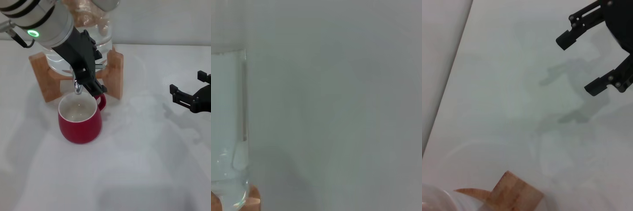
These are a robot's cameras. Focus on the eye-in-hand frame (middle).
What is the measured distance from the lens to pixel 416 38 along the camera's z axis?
393 millimetres

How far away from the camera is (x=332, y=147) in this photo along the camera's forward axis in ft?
1.50

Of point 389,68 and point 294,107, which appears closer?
point 389,68

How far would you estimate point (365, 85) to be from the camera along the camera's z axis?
424 millimetres

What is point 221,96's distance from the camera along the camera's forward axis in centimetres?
30.8

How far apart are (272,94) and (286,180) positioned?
10.2 cm

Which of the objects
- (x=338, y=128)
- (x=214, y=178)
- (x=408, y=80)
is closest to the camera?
(x=214, y=178)

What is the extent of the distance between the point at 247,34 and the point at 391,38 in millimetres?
165

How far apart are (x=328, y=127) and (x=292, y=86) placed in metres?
0.06

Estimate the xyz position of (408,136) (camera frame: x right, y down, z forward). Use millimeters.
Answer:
(87, 29, 414)

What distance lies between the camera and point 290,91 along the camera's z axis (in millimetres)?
467

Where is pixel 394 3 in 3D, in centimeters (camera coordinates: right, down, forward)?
(6.9, -9.0, 39.6)

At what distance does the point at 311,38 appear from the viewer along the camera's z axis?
0.44 meters

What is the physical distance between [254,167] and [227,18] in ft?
0.81

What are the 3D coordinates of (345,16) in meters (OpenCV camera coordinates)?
(0.028, -0.084, 0.419)

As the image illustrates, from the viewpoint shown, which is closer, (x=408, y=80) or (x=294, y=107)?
(x=408, y=80)

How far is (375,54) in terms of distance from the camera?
413mm

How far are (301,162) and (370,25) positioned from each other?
170 mm

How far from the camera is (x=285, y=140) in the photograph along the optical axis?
0.48 m

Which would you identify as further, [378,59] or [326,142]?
[326,142]

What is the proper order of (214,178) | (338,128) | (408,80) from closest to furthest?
1. (214,178)
2. (408,80)
3. (338,128)

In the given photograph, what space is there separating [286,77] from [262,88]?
3.6 cm

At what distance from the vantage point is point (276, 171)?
502mm
